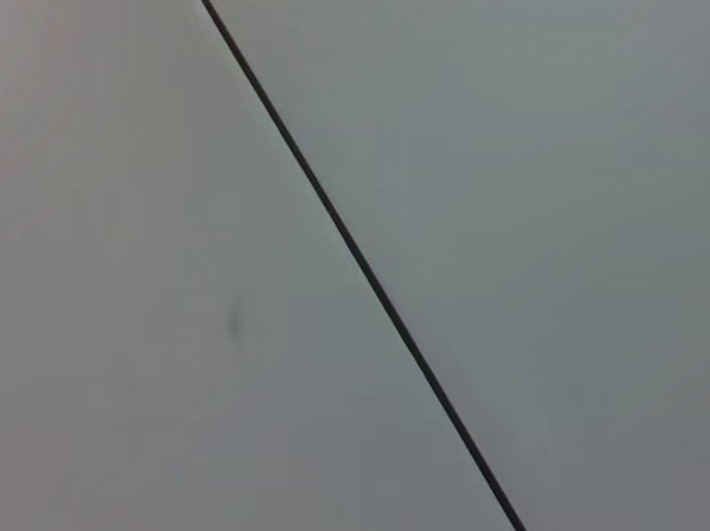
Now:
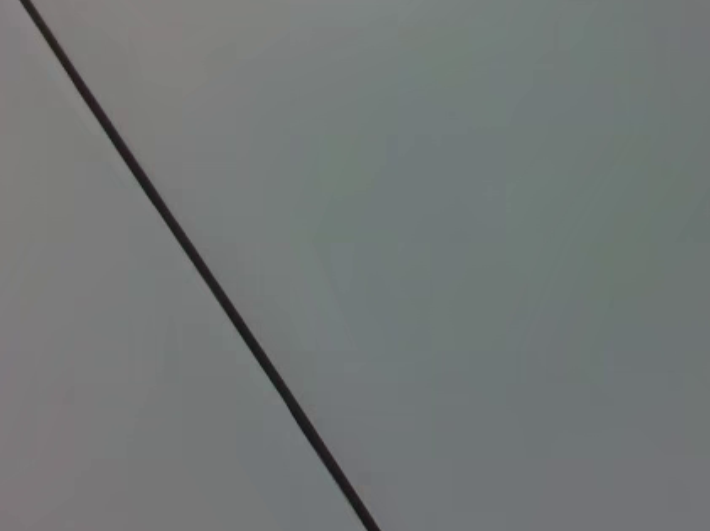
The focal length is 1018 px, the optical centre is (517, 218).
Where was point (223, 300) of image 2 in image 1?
[473, 450]
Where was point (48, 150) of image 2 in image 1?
[322, 303]
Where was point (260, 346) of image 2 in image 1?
[507, 496]
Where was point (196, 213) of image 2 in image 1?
[449, 364]
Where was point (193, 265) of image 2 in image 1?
[446, 414]
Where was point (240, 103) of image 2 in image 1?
[489, 261]
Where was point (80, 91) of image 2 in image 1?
[350, 249]
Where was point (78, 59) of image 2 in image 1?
[349, 220]
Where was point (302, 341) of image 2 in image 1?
[546, 494]
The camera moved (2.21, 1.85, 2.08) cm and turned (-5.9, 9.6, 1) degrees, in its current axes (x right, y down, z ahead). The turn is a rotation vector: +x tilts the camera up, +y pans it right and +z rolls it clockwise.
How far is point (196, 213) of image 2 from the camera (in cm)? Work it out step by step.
Match in image 1: (449, 364)
Lens distortion: small
With the camera's turn undone = (449, 364) rotated by (5.9, -9.6, -1) degrees = (277, 263)
Disparity in x = 277 - 196 = 81 px
Pixels from centre = 277 - 517 = -240 px
Depth = (focal length · move right - pixels from centre · move ahead) / disparity = (1018 · 2.21 - (-240) · 2.08) / 81 = (2249.78 - (-499.2)) / 81 = 2748.98 / 81 = 33.9 cm
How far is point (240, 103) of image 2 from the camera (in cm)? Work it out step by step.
Match in image 1: (489, 261)
Lens distortion: small
With the camera's turn undone = (489, 261) rotated by (5.9, -9.6, -1) degrees = (315, 158)
Disparity in x = 315 - 240 = 75 px
Pixels from centre = 315 - 517 = -202 px
Depth = (focal length · move right - pixels from centre · move ahead) / disparity = (1018 · 2.21 - (-202) · 2.08) / 75 = (2249.78 - (-420.16)) / 75 = 2669.94 / 75 = 35.6 cm
